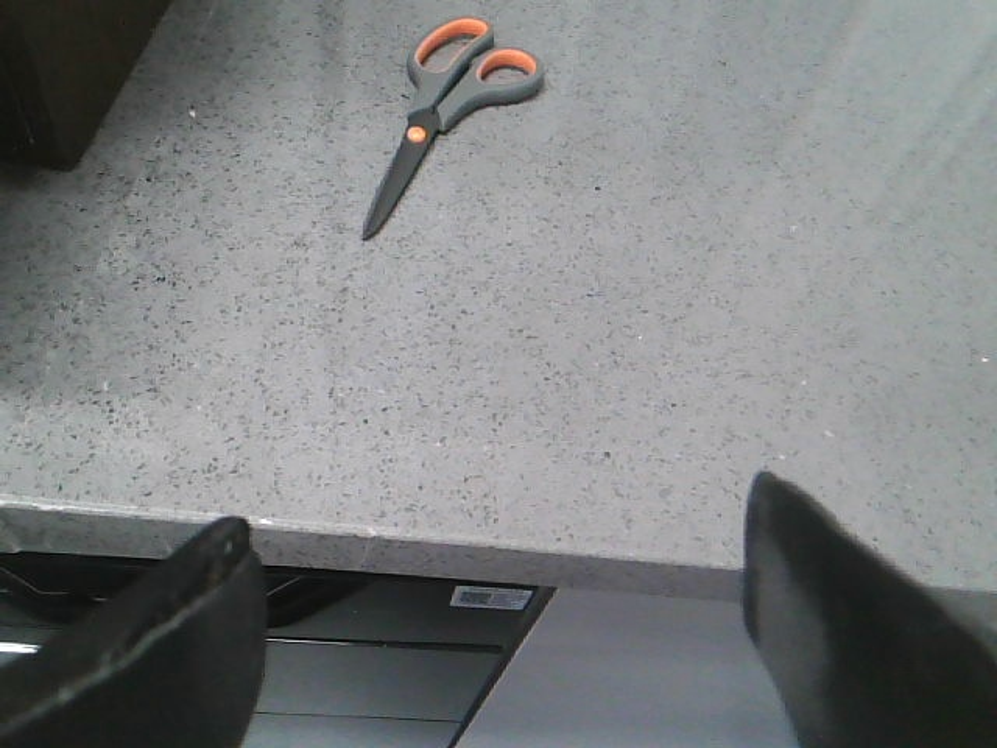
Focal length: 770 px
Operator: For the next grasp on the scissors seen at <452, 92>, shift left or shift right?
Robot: left
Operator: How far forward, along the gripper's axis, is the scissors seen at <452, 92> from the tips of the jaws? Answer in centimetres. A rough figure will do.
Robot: 37 cm
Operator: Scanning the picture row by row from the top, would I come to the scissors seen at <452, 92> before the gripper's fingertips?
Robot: yes
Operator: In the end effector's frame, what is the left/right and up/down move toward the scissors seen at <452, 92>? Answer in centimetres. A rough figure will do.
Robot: left: 3 cm, up: 6 cm
